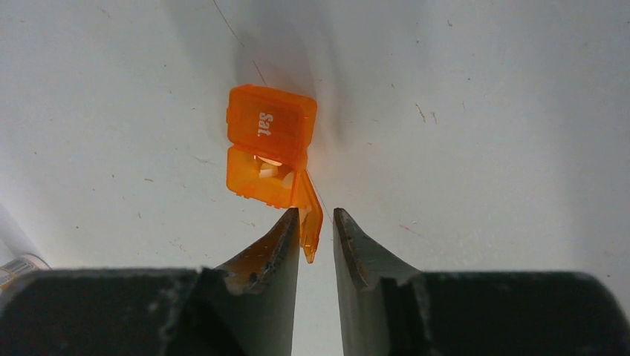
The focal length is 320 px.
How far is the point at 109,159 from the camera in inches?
9.11

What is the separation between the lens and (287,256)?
0.106 metres

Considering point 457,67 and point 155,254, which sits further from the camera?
point 155,254

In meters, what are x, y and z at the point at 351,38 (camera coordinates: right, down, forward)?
(0.016, -0.064, 0.145)

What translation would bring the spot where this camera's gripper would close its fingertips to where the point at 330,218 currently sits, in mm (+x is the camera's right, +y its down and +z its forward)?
(8, 6, 38)

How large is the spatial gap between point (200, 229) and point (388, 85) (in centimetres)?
16.2

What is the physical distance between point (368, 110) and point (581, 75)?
8.5 cm

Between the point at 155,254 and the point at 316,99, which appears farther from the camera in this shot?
the point at 155,254

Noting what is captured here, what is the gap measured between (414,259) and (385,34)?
0.389ft

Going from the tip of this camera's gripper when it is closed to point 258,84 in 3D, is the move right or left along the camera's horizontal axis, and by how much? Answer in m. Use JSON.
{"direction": "left", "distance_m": 0.031}

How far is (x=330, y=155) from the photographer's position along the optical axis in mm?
171

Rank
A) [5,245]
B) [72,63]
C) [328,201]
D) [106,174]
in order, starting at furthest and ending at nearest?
[5,245] > [106,174] > [72,63] > [328,201]

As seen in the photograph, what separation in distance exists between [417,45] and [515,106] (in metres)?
0.049

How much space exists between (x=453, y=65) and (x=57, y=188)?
312 mm

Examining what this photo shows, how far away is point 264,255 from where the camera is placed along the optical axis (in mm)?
90

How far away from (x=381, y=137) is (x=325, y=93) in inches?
1.41

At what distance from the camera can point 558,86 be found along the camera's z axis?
12.7 centimetres

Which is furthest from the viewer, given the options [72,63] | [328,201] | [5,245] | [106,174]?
[5,245]

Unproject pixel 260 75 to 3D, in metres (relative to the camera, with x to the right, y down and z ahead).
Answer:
(-0.030, -0.055, 0.167)

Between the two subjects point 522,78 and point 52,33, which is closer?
point 522,78

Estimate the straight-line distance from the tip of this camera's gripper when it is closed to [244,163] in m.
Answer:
0.047

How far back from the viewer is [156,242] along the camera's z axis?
0.823ft

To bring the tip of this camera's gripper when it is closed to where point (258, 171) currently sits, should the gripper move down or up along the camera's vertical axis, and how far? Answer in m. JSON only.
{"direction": "up", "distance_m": 0.021}

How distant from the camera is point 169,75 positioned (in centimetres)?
18.6

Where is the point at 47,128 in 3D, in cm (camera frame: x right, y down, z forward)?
(-20.7, -3.9, 24.2)

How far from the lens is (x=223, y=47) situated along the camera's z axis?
16.8cm

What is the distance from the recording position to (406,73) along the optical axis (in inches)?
5.64
